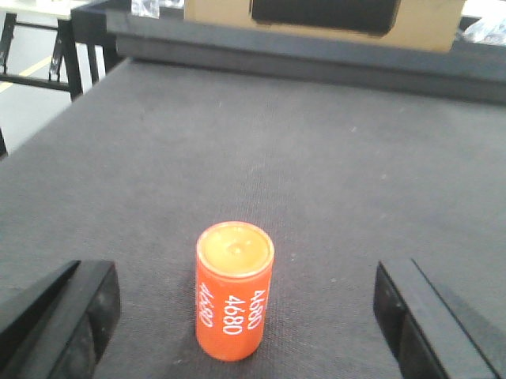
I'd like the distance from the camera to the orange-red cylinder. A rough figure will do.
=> Around 212 mm.
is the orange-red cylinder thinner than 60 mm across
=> Yep.
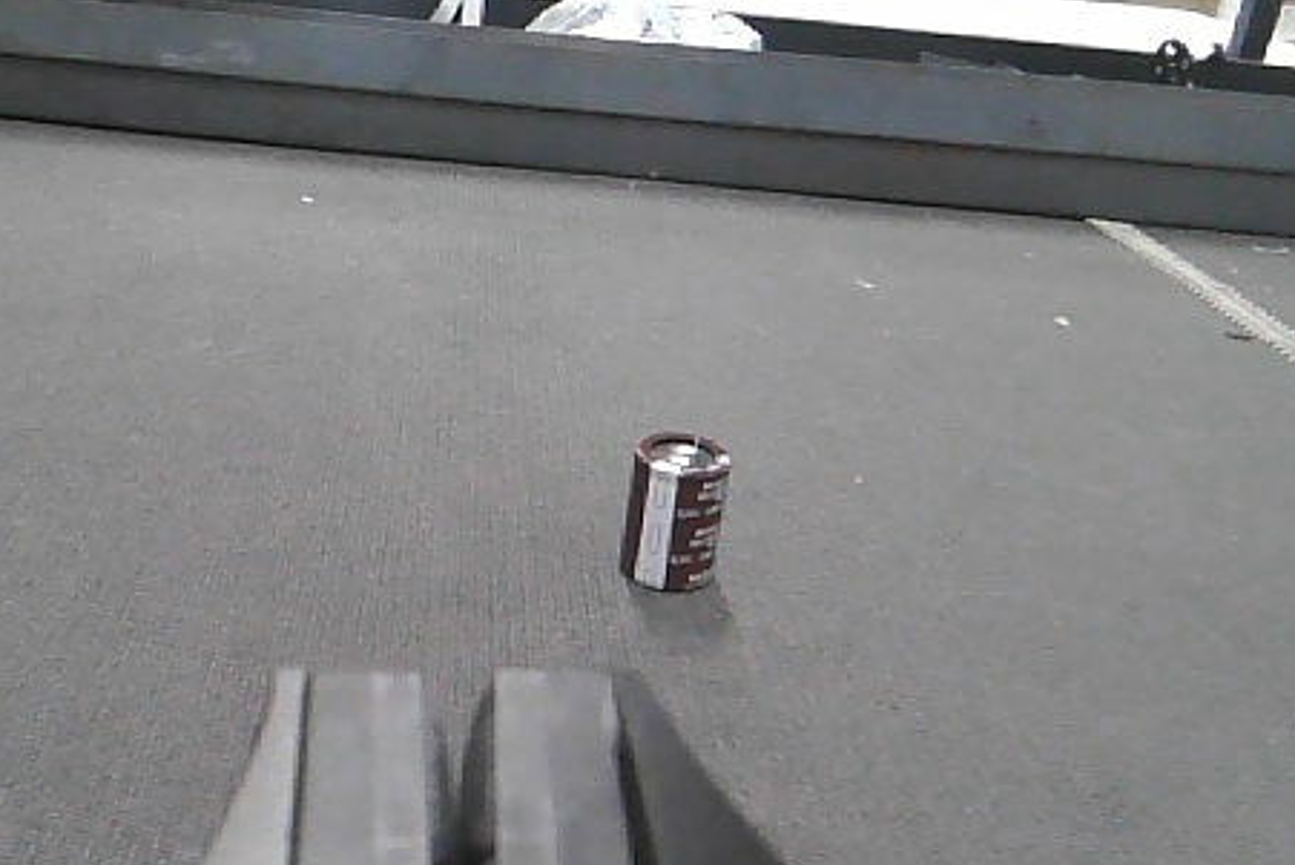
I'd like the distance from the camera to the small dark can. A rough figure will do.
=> Around 432 mm.
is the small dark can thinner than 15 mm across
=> Nope.
